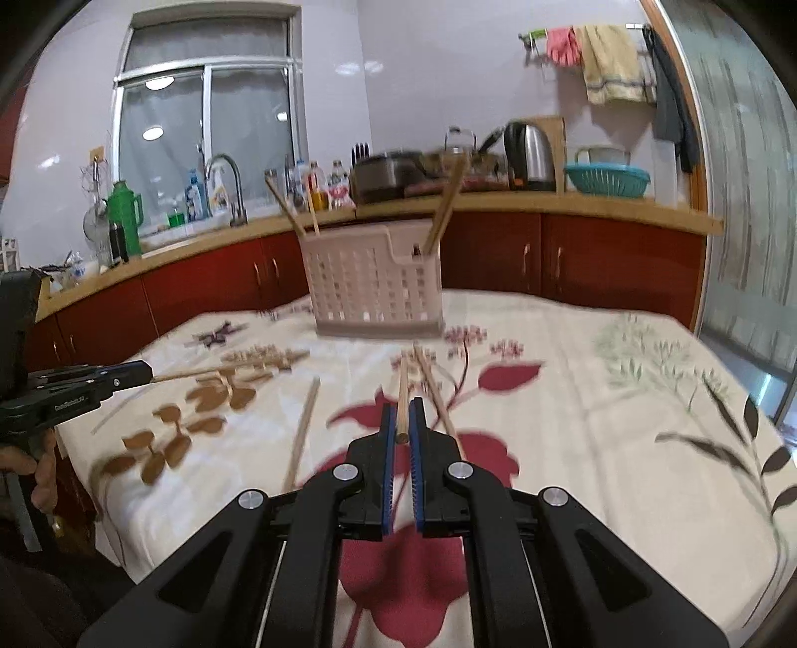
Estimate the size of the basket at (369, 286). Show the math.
Physical span ≈ 14.7 cm
Edge pixels: (368, 224), (375, 337)
Span in the image = √((375 − 368)² + (337 − 224)²) = 113 px
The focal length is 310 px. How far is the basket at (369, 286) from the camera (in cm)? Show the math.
Distance = focal length × physical span / span in the image = 310 × 14.7 / 113 = 40.3 cm
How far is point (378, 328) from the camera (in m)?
0.404
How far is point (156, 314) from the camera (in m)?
0.685
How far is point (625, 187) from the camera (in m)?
0.617
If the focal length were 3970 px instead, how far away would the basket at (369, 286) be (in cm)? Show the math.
Distance = focal length × physical span / span in the image = 3970 × 14.7 / 113 = 516.5 cm
